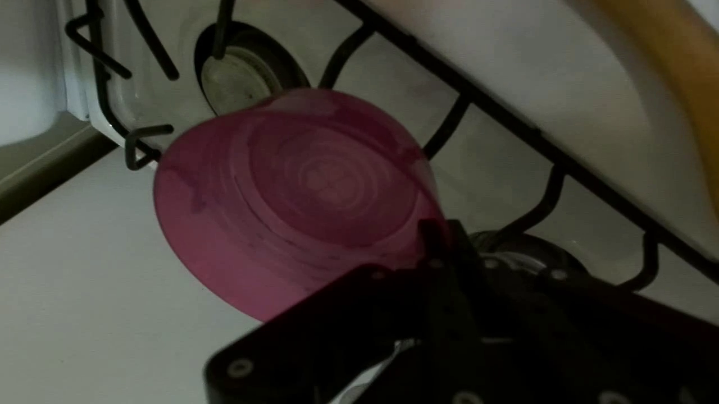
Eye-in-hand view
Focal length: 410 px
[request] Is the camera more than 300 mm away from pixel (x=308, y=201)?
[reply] No.
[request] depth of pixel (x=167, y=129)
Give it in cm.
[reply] 31.7 cm or so.
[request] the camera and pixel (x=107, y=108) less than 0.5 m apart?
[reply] Yes.
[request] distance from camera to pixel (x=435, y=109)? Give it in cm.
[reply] Its depth is about 20.9 cm.
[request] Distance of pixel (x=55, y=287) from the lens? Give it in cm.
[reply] I'd estimate 37.1 cm.
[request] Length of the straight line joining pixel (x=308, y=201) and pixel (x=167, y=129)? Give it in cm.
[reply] I'd say 17.9 cm.
